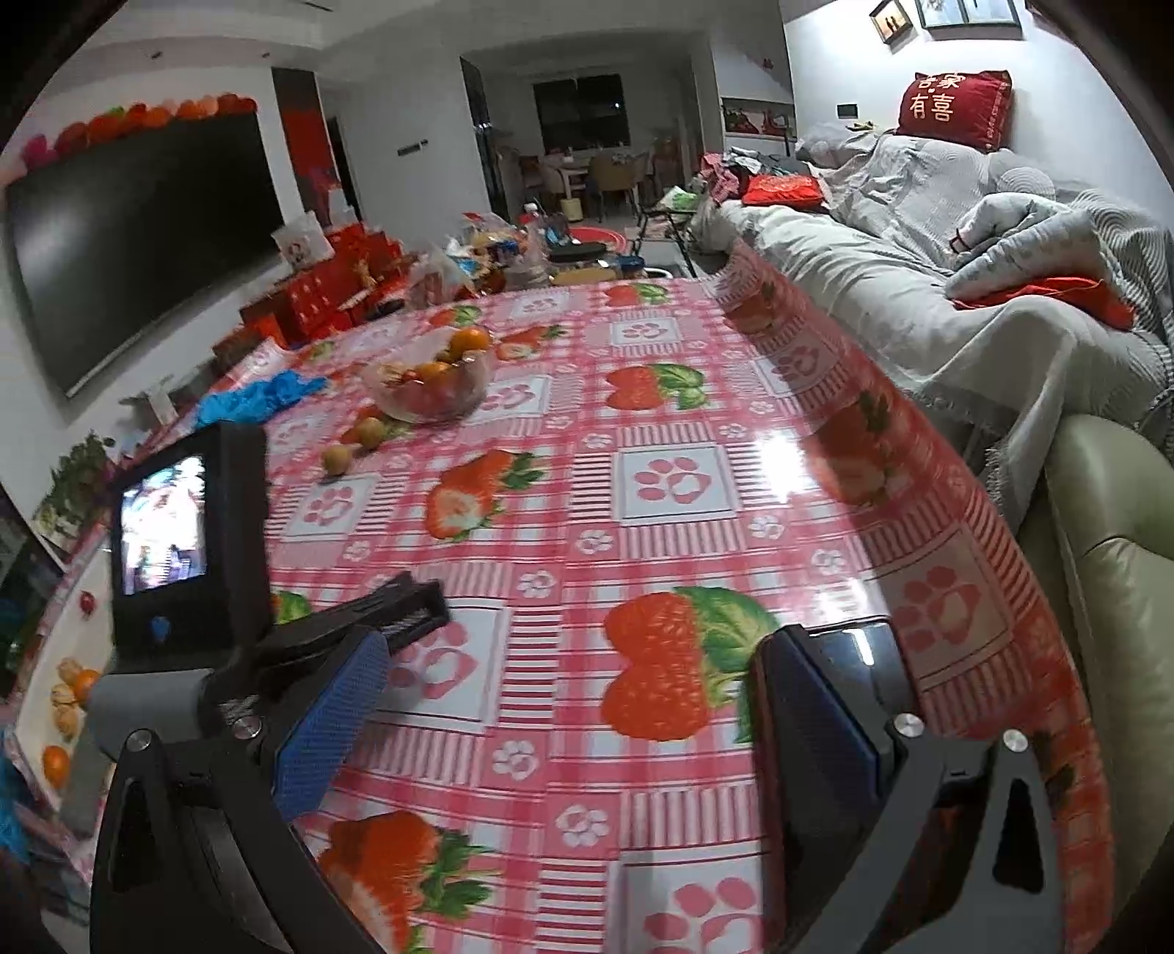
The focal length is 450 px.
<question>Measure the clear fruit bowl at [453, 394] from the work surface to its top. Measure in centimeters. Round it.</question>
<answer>Its top is 4 centimetres up.</answer>
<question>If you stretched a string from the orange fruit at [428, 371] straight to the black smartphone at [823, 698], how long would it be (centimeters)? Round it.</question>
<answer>About 38 centimetres, straight-line.</answer>
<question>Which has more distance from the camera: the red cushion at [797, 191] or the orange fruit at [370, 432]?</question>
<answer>The red cushion, I'd say.</answer>
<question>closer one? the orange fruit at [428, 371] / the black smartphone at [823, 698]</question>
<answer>The closer one is the black smartphone.</answer>
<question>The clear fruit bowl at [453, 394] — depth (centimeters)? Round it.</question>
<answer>About 35 centimetres from the camera.</answer>
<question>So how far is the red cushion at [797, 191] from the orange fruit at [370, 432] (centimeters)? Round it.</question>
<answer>Around 230 centimetres, point to point.</answer>
